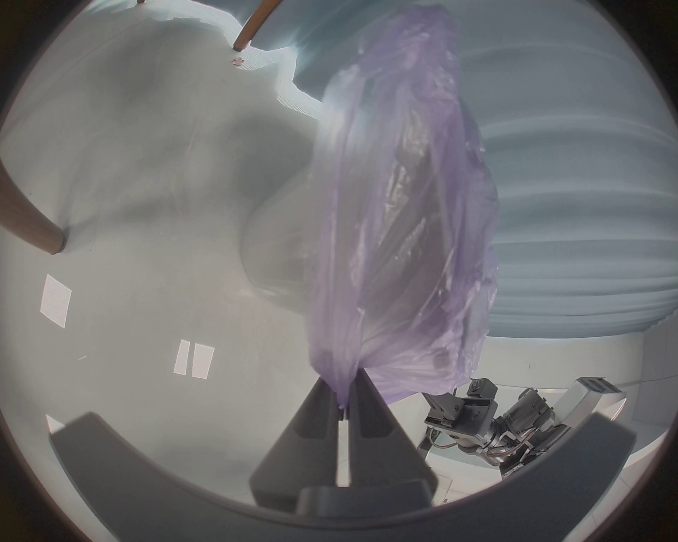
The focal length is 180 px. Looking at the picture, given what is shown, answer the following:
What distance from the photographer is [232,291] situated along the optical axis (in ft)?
0.710

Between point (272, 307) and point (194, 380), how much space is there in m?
0.146

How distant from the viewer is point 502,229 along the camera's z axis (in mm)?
421

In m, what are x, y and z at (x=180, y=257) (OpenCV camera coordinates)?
(-0.181, -0.017, 0.168)

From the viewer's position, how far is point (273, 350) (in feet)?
0.835

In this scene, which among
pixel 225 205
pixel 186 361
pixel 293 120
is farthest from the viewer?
pixel 293 120

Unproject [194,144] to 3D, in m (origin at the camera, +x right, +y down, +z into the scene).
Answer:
(-0.188, -0.165, 0.164)

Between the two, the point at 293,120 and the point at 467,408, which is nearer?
the point at 467,408

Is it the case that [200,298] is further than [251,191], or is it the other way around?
[251,191]

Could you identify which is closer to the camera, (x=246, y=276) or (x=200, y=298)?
(x=200, y=298)

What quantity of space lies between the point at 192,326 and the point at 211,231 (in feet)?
0.385

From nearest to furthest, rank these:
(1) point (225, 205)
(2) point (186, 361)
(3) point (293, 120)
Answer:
1. (2) point (186, 361)
2. (1) point (225, 205)
3. (3) point (293, 120)

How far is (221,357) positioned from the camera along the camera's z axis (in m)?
0.196

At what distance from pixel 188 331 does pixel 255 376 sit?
11.4 cm

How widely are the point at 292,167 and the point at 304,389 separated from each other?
1.276ft

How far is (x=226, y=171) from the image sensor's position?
0.666 ft

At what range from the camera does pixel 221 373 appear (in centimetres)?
19.2

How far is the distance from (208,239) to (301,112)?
307 mm

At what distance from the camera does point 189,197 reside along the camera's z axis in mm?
171

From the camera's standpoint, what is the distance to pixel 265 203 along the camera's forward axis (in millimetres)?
246

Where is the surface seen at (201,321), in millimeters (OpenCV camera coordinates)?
(-166, 59, 183)

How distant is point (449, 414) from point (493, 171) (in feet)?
1.510

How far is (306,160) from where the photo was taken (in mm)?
300
